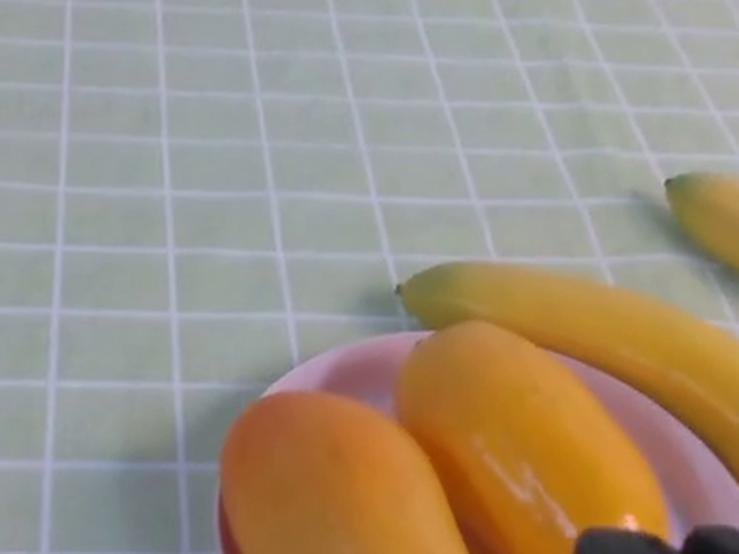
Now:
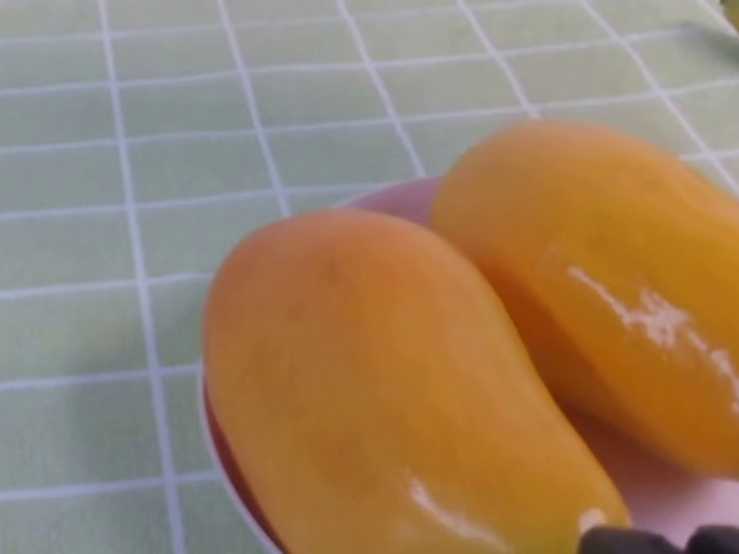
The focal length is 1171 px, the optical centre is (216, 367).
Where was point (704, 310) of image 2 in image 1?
[565, 508]
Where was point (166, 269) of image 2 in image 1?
[196, 376]
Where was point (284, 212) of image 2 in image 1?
[291, 340]
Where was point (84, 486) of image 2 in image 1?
out of view
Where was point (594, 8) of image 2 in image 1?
[563, 165]
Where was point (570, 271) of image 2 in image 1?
[483, 460]
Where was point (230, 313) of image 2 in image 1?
[245, 464]
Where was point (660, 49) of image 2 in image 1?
[608, 213]
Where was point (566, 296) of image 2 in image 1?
[478, 477]
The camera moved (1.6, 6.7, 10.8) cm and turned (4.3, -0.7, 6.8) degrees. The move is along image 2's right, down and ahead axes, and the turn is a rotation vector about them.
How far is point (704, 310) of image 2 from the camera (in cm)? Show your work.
Match in image 1: (565, 508)
Lens distortion: small
Without the rotation = (565, 508) rotated by (-4.3, 0.7, -6.8) degrees = (604, 555)
Parallax in y = 555 − 310 = 245 px
Pixels from centre = 555 − 367 = 188 px
Depth = (focal length × move down − pixels from centre × move ahead) / parallax = (1171 × 6.7 − 188 × 10.8) / 245 = (7845.7 − 2030.4) / 245 = 5815.3 / 245 = 23.7 cm
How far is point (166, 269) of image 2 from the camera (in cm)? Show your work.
Match in image 1: (196, 376)
Lens distortion: small
Without the rotation = (196, 376) rotated by (-4.3, 0.7, -6.8) degrees = (217, 465)
Parallax in y = 465 − 269 = 196 px
Pixels from centre = 465 − 367 = 98 px
Depth = (focal length × move down − pixels from centre × move ahead) / parallax = (1171 × 6.7 − 98 × 10.8) / 196 = (7845.7 − 1058.4) / 196 = 6787.3 / 196 = 34.6 cm
